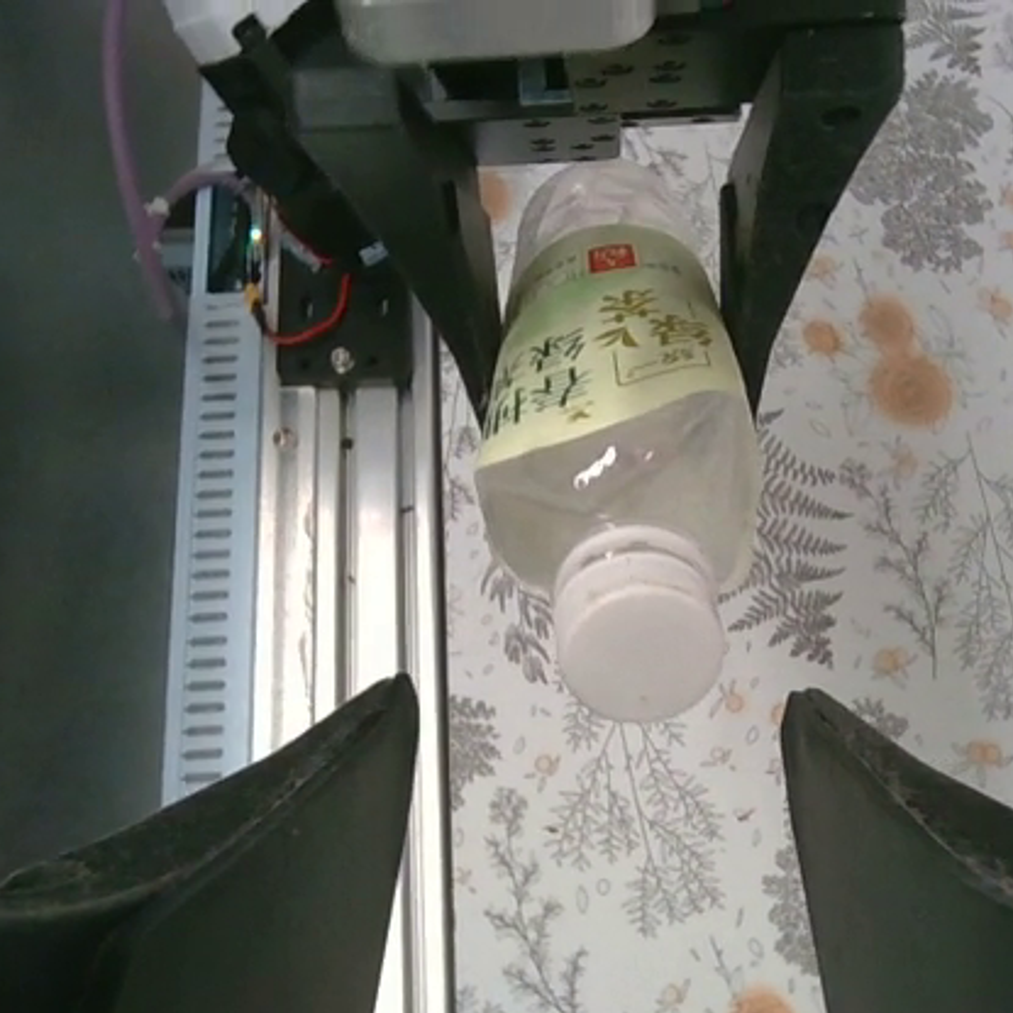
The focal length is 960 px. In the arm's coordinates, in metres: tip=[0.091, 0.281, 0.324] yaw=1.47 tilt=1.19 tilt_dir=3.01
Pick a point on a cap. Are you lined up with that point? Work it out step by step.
Cap: pixel (643, 640)
Where the gripper would land if it went straight down: (592, 731)
Offset right in the image ~ 0.008 m
Offset up in the image ~ 0.014 m
Image right, in the arm's axes = (cos(yaw), sin(yaw)) = (cos(1.47), sin(1.47)) = (0.101, 0.995)
Image up, in the arm's axes = (-sin(yaw), cos(yaw)) = (-0.995, 0.101)
Move = offset right * image right + offset up * image up = 0.008 * (0.101, 0.995) + 0.014 * (-0.995, 0.101) = (-0.013, 0.009) m
Goal = tip + move = (0.091, 0.281) + (-0.013, 0.009) = (0.078, 0.290) m
Length of the move = sqrt((-0.013)**2 + 0.009**2) = 0.016 m
Lined up (within 0.02 m)? 0.016 < 0.02, so yes
